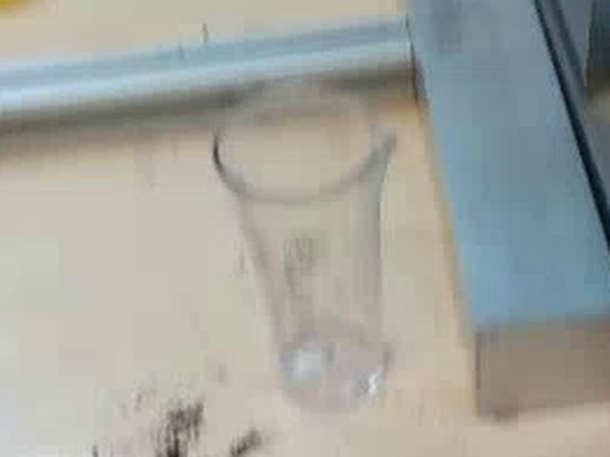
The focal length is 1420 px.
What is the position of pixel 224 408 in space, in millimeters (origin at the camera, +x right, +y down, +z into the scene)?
(-29, 65, 512)

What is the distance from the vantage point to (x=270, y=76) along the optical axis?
0.610 meters

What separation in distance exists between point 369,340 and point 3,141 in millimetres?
216

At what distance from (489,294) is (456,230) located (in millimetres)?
33

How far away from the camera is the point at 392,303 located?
54.1 cm

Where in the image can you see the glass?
(317, 254)

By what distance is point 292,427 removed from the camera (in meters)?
0.503

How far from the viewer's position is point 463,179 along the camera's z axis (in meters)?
0.513

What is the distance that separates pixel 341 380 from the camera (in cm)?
49.7

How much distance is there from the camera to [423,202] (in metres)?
0.579

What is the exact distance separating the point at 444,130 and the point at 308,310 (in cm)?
10.6

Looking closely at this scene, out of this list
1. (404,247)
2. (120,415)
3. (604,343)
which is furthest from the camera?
(404,247)

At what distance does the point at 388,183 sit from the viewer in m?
0.590

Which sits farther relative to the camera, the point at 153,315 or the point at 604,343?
the point at 153,315

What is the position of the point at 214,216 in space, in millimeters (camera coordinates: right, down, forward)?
(-37, -5, 587)

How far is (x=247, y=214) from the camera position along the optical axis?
44.0 cm

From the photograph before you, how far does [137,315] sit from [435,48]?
15.8 centimetres

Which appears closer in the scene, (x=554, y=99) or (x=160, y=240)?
(x=554, y=99)
